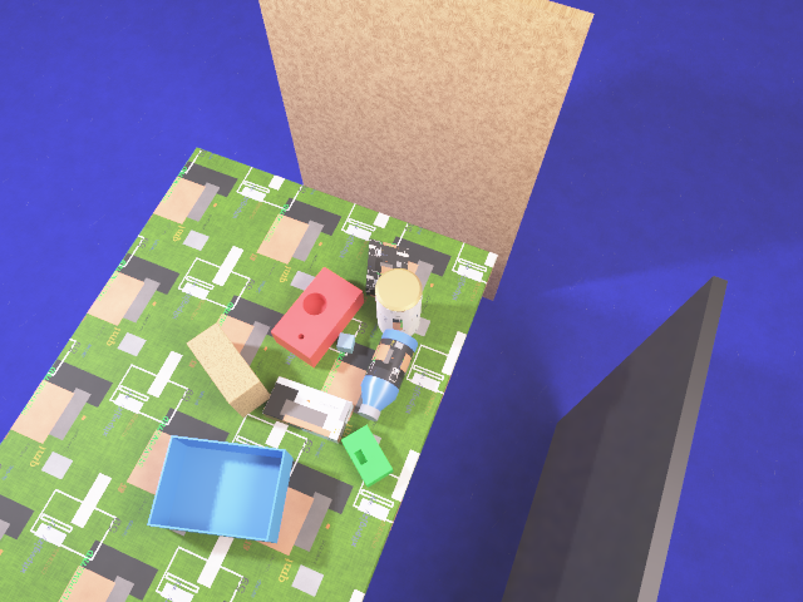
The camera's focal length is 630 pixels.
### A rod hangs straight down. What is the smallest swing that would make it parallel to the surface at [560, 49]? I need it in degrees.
about 0 degrees

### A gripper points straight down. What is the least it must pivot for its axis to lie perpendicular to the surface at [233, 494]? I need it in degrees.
about 0 degrees

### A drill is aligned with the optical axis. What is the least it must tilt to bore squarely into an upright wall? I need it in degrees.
about 67 degrees

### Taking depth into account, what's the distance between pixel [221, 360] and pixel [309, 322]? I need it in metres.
about 0.14 metres

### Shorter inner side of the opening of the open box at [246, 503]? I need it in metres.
about 0.11 metres

